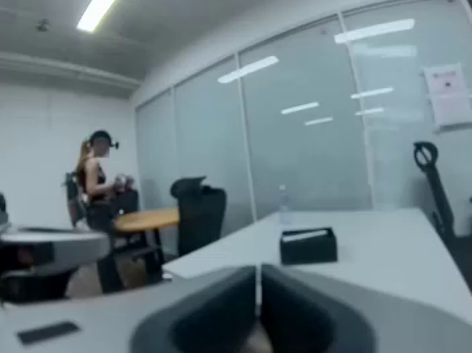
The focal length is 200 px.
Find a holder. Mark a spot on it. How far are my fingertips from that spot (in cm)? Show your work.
Where the fingertips would meet: pixel (246, 264), depth ~ 10.7 cm
Holder: pixel (306, 248), depth ~ 65.2 cm
Forward = object depth - fingertip depth = 65.2 - 10.7 = 54.5 cm
Right of the fingertips ~ 17.2 cm
Down from the fingertips ~ 21.3 cm
Straight-line distance = sqrt(forward**2 + right**2 + down**2) = sqrt(54.5**2 + 17.2**2 + 21.3**2) = 61.0 cm
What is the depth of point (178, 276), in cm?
65.2
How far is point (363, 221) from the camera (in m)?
1.016
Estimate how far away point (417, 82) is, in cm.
119.9
